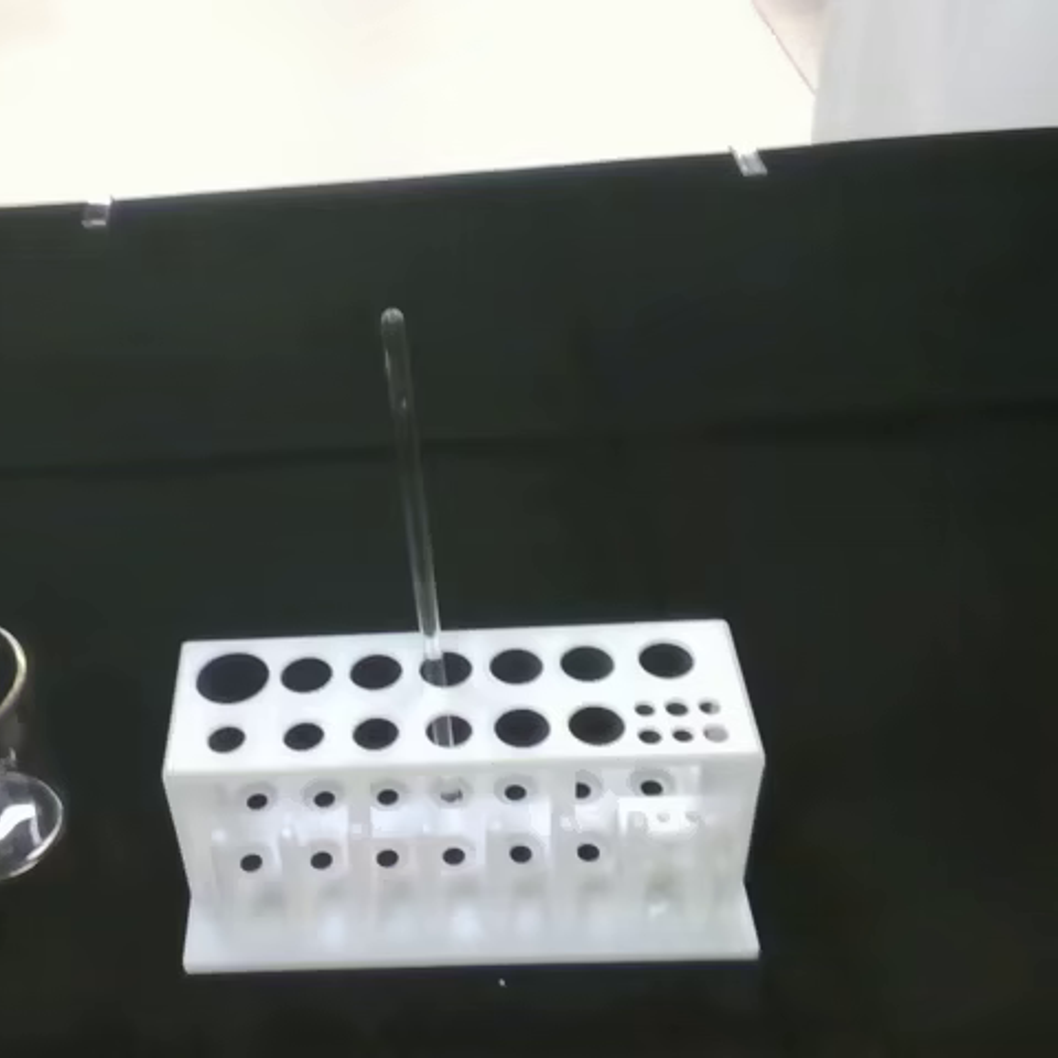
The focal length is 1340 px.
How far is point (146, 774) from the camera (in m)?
0.631
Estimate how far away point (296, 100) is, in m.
2.415
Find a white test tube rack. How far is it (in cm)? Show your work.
Location: (463, 792)
Edges: (169, 803), (759, 789)
Apparent span = √((759 - 169)² + (803 - 789)²) = 590 px
Physical span ≈ 22.8 cm
Distance = focal length × physical span / apparent span = 1340 × 22.8 / 590 = 51.8 cm
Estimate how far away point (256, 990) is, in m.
0.544
